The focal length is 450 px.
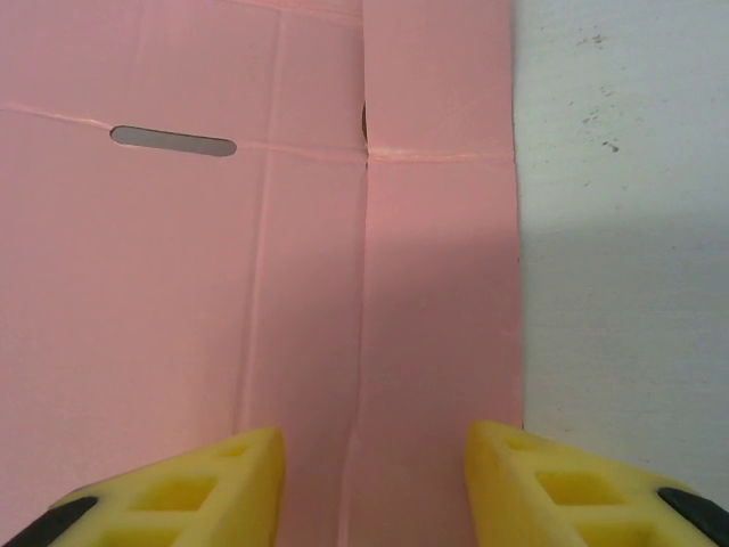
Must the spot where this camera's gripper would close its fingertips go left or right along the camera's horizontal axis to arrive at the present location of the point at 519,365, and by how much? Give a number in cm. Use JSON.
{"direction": "right", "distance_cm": 3.2}

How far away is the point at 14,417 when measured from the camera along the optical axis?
0.342ft

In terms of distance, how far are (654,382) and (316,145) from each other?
9.6 cm

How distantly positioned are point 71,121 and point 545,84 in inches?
4.97

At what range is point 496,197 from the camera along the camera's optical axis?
10.6cm

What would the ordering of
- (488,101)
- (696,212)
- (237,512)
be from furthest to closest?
(488,101), (696,212), (237,512)

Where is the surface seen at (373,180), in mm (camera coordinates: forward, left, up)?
(115, -2, 24)

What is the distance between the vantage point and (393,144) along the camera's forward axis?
116 mm

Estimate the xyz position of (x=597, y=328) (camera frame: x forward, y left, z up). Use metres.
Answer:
(0.091, -0.047, -0.012)

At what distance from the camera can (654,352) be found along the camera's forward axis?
8.6cm

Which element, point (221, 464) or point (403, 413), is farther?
point (403, 413)

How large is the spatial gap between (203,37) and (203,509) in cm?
12.9

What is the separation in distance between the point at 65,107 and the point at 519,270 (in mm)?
130

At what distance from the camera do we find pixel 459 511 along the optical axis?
94mm

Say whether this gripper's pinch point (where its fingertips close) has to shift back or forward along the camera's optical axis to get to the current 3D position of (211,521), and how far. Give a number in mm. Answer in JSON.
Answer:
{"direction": "back", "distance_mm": 35}

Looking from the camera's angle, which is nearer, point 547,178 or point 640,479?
point 640,479

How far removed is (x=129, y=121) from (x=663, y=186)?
13.5 centimetres

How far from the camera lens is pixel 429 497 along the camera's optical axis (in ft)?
0.315

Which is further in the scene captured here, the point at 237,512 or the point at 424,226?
the point at 424,226

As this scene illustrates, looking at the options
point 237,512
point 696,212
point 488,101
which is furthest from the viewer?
point 488,101

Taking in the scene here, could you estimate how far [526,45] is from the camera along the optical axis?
0.110m

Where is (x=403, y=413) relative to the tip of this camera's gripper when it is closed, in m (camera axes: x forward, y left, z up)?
(0.007, -0.007, 0.004)

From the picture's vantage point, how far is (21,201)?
117 mm

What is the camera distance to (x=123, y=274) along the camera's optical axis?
4.51 inches

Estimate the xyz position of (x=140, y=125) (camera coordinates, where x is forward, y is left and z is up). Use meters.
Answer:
(0.124, 0.063, 0.041)

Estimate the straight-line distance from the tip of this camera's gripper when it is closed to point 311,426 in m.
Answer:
0.018

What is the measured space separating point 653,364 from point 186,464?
8.8 centimetres
